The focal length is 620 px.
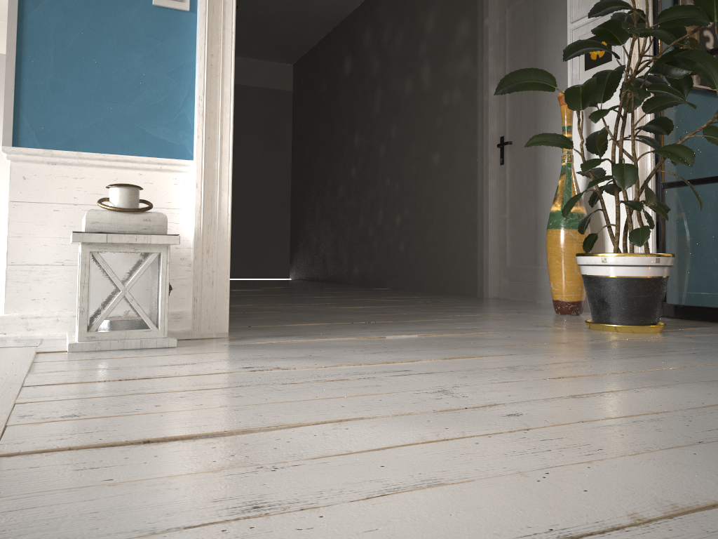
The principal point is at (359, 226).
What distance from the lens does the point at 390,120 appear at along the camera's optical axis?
19.4 feet

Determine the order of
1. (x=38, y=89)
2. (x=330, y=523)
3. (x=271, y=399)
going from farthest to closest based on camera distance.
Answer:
(x=38, y=89), (x=271, y=399), (x=330, y=523)

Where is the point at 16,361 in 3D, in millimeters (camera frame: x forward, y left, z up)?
(1500, 828, -325)

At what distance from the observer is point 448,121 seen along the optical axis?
4.98m

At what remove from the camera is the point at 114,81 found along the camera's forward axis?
2076mm

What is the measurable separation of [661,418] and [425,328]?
1.38 m

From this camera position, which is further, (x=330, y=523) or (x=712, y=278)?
(x=712, y=278)

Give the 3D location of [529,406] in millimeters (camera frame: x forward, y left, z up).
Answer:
(1105, -303, -318)

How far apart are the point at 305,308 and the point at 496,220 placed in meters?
1.85

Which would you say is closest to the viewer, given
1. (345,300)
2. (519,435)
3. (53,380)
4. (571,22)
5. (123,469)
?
(123,469)

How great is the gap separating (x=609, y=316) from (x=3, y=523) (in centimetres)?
217

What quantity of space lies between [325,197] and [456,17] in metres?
3.02

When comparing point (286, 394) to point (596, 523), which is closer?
point (596, 523)

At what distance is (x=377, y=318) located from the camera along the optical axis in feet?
9.08

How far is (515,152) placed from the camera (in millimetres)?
4406

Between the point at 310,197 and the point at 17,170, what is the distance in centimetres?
593

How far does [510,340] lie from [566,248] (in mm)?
1113

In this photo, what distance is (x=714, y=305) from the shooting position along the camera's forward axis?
9.06 ft

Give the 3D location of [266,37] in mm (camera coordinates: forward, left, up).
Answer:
(7664, 1139, 2339)

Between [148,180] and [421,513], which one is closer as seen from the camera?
[421,513]

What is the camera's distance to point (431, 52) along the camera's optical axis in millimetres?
5255

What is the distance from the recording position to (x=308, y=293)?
4773mm

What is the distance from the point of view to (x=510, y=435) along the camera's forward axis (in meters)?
0.91
